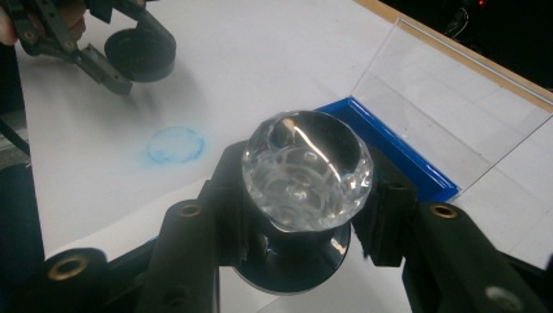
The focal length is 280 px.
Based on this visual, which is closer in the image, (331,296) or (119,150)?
(331,296)

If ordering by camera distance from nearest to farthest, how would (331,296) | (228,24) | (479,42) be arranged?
1. (331,296)
2. (228,24)
3. (479,42)

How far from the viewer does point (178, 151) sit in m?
0.245

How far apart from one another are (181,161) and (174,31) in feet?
0.734

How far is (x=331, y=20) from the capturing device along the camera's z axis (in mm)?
441

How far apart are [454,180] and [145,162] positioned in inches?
10.60

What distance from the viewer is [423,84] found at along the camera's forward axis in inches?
13.70

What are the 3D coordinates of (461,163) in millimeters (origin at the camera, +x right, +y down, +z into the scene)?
(175, 6, 266)

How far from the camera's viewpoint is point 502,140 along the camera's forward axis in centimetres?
29.2

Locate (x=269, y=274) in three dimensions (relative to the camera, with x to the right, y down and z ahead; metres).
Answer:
(-0.002, 0.038, 0.091)

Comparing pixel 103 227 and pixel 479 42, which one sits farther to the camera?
pixel 479 42

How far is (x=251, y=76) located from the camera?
1.068 ft

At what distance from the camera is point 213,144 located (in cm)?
25.4

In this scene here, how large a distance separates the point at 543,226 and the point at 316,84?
0.793 ft

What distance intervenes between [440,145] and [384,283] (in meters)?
0.161

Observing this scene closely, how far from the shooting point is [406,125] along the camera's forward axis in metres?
0.293

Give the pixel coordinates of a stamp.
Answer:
(307, 174)

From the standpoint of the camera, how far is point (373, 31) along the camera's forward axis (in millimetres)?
428
